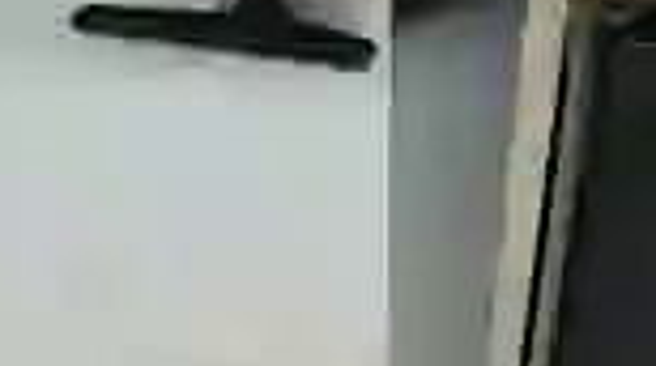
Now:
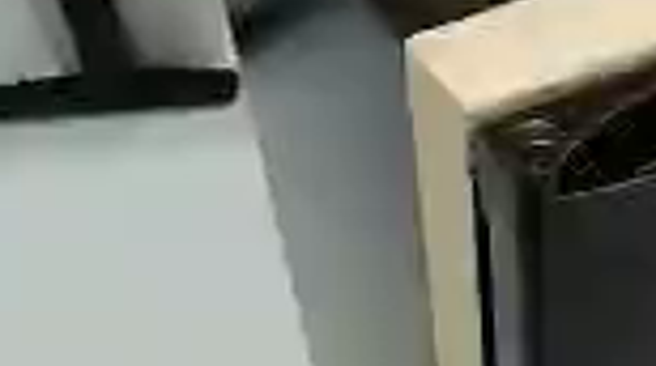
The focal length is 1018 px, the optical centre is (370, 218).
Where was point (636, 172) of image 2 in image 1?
out of view
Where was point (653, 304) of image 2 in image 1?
out of view
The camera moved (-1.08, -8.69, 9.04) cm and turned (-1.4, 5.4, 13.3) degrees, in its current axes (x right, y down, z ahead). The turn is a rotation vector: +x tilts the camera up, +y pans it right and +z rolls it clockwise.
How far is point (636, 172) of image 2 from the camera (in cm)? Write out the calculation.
Same point in image 1: out of view, so can't triangulate
Depth ≈ 31.7 cm
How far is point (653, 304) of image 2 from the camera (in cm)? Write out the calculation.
Same point in image 1: out of view, so can't triangulate
Depth ≈ 36.1 cm
